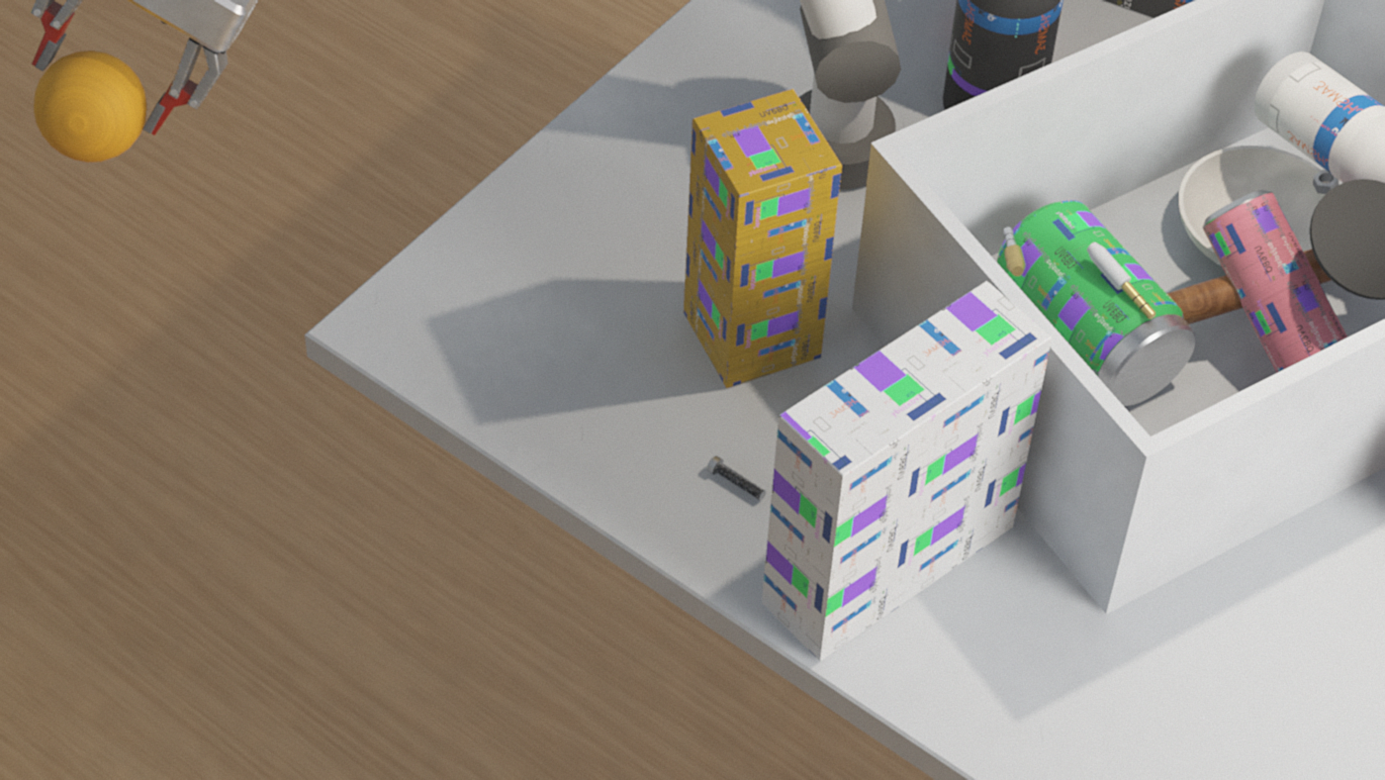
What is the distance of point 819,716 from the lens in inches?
112.19

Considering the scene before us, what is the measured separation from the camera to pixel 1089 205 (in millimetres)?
2082

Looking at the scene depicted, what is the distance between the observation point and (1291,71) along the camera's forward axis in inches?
78.79

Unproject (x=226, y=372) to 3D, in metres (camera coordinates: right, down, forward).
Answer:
(-0.503, -0.019, 3.095)

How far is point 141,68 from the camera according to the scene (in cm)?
337.3

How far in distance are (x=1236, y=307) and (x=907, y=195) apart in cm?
25.7

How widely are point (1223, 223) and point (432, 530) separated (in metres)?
1.23

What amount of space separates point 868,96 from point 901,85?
0.14 metres

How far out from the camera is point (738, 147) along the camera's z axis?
1.85 m

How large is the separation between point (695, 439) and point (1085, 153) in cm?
35.0

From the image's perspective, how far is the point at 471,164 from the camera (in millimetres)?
3295

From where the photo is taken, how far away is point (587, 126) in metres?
2.13

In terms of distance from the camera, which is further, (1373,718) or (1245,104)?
(1245,104)

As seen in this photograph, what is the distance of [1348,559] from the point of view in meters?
1.91

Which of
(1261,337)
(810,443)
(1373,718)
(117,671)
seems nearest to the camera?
(810,443)

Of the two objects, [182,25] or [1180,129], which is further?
[1180,129]

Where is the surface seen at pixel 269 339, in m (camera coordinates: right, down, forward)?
(-0.460, -0.055, 3.126)
